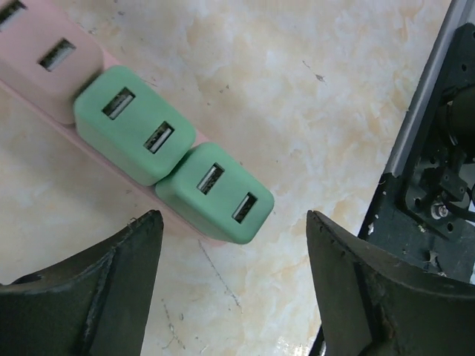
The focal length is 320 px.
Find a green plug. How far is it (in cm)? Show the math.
Pixel: (130, 125)
Edges: (87, 87), (175, 165)
Size in the image = √((175 − 87)² + (165 − 87)²) = 118 px
Physical size ≈ 4.0 cm
Depth = focal length × physical size ÷ size in the image = 320 × 4.0 ÷ 118 = 10.8 cm
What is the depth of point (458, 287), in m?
0.07
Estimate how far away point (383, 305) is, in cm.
7.5
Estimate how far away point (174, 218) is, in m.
0.19
